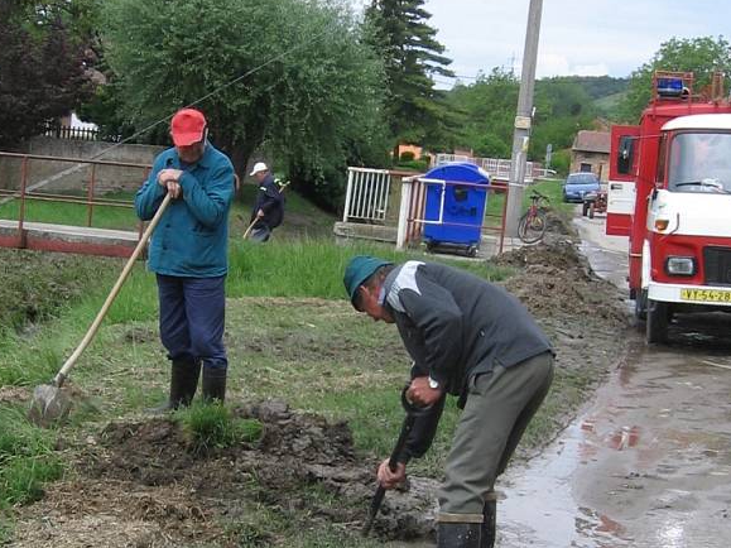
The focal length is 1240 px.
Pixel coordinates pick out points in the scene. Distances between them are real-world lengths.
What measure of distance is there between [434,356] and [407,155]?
6801 cm

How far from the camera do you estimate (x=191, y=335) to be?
7.34m

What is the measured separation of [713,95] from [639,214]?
101 inches

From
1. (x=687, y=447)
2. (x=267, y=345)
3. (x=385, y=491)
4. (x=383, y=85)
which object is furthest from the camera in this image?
(x=383, y=85)

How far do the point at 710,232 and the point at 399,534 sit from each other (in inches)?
274

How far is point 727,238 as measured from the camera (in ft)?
39.1

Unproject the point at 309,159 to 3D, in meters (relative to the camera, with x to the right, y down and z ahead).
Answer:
(-1.57, -3.22, 34.79)

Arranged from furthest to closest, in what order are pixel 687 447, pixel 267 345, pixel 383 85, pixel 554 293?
pixel 383 85 > pixel 554 293 > pixel 267 345 > pixel 687 447

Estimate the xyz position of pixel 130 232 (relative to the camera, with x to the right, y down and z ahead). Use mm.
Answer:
(-3904, -682, 20494)

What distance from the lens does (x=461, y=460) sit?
16.8 feet

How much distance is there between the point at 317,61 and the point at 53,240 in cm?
1589

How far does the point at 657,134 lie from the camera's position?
13.8 m

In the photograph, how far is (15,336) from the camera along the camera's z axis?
10597mm

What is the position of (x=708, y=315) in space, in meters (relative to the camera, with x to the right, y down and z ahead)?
(4.28, 0.51, 15.49)

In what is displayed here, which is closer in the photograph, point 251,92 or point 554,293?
point 554,293

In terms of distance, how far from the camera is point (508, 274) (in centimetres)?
1605

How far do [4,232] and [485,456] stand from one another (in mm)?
15766

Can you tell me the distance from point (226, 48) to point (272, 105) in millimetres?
1959

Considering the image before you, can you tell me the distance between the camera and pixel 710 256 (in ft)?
39.4

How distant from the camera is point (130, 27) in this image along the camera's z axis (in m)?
33.6

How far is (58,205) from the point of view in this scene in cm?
2671

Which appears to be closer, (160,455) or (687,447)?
(160,455)

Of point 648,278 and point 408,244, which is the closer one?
point 648,278
